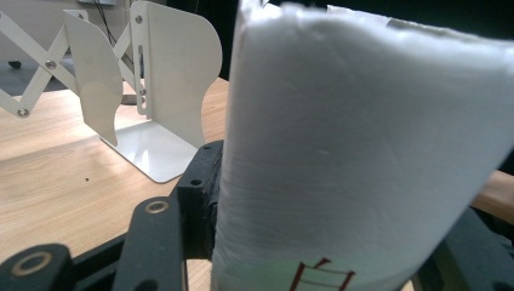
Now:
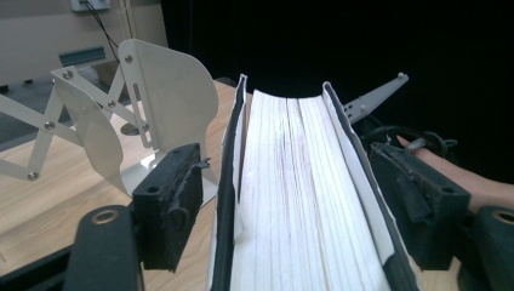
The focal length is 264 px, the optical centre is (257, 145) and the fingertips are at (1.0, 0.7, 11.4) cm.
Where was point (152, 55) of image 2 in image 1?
[162, 17]
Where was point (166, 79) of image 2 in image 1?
[172, 43]
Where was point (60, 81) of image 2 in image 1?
[72, 20]
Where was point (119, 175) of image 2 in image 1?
[114, 132]
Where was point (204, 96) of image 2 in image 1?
[208, 58]
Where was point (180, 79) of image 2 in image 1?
[186, 42]
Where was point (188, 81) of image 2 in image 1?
[194, 45]
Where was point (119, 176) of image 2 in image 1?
[113, 133]
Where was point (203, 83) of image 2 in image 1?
[209, 45]
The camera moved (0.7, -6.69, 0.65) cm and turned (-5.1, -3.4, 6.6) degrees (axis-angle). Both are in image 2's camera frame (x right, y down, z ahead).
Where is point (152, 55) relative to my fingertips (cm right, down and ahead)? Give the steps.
In image 1: (162, 17)
Lens distortion: small
Without the rotation = (162, 17) rotated by (5.1, 3.4, -6.6) degrees = (160, 1)
Parallax in y = 1 − 55 = -54 px
Pixels from centre = 1 − 145 = -144 px
Depth = (focal length × move down − pixels from centre × move ahead) / parallax = (264 × (-6.69) − (-144) × 0.65) / (-54) = (-1766.16 − (-93.6)) / (-54) = -1672.56 / (-54) = 31.0 cm
Right of the camera ≈ -12.5 cm
Down from the camera ≈ -10.8 cm
From the fingertips = (right, down, depth) − fingertips = (-12.5, -10.8, 31.0) − (1.0, 0.7, 11.4) = (-13.5, -11.5, 19.6) cm
Between the fingers? no
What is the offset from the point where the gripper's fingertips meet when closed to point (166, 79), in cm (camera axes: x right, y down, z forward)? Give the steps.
In image 1: (172, 43)
Lens distortion: small
Without the rotation = (172, 43) rotated by (5.1, 3.4, -6.6) degrees = (173, 27)
Parallax in y = 27 − 79 = -52 px
Pixels from centre = 27 − 145 = -118 px
Depth = (focal length × move down − pixels from centre × move ahead) / parallax = (264 × (-6.69) − (-118) × 0.65) / (-52) = (-1766.16 − (-76.7)) / (-52) = -1689.46 / (-52) = 32.5 cm
Right of the camera = (x − centre x) × depth / focal length = (166 − 257) × 32.5 / 264 = -11.2 cm
Down from the camera = (y − centre y) × depth / focal length = (79 − 145) × 32.5 / 264 = -8.1 cm
From the fingertips = (right, down, depth) − fingertips = (-11.2, -8.1, 32.5) − (1.0, 0.7, 11.4) = (-12.2, -8.8, 21.1) cm
Between the fingers? no
